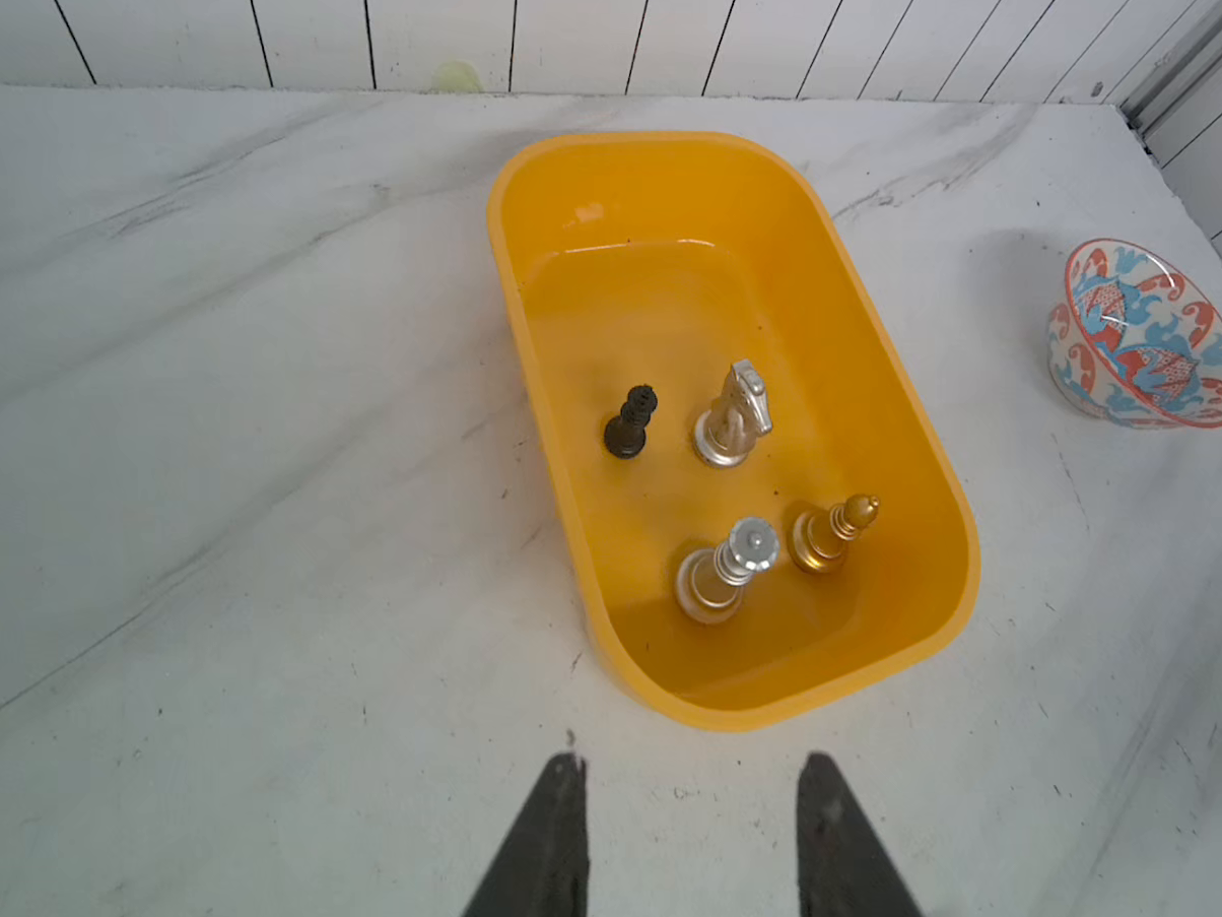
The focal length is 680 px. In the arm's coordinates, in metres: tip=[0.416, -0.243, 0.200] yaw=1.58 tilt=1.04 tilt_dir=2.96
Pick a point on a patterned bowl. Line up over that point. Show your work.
Patterned bowl: pixel (1112, 372)
Spot straight below the gripper: (520, 816)
Offset right in the picture ≈ 0.280 m
Offset up in the picture ≈ 0.190 m
Picture right, in the arm's axes = (cos(yaw), sin(yaw)) = (cos(1.58), sin(1.58)) = (-0.009, 1.000)
Picture up, in the arm's axes = (-sin(yaw), cos(yaw)) = (-1.000, -0.009)
Move = offset right × picture right + offset up × picture up = 0.280 × (-0.009, 1.000) + 0.190 × (-1.000, -0.009) = (-0.193, 0.278) m
Target = tip + move = (0.416, -0.243) + (-0.193, 0.278) = (0.223, 0.035) m
Length of the move = √((-0.193)² + 0.278²) = 0.338 m
Lined up before moving (within 0.02 m)? 0.338 ≥ 0.02, so no
